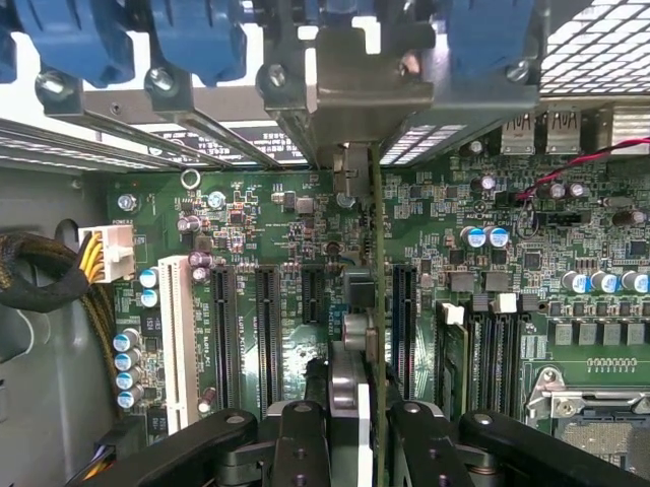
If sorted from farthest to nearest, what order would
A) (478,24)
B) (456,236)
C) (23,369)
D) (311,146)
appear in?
(456,236), (23,369), (311,146), (478,24)

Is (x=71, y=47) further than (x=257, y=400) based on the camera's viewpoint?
No

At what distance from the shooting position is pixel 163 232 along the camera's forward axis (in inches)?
7.23

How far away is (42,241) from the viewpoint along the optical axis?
0.478 feet

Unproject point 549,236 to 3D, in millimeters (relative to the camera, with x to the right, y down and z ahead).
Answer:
(100, -5, 177)

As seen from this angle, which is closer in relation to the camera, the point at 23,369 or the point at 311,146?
the point at 311,146

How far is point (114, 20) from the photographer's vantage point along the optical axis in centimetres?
6.1

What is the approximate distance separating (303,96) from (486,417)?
8.7 cm

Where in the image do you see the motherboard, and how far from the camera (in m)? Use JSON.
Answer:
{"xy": [273, 223], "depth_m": 0.181}

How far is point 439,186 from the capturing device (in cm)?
17.7

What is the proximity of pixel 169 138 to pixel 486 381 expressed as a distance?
0.544 ft

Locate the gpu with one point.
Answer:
(378, 295)

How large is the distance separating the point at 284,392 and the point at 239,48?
6.32 inches

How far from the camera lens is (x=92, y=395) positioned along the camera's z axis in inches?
7.16

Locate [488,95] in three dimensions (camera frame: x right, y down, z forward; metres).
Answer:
(0.028, -0.026, 0.068)

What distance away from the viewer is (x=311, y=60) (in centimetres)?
6.8

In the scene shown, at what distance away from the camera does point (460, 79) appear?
66mm

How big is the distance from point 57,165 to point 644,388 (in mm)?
265

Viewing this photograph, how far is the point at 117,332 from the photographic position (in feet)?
0.62
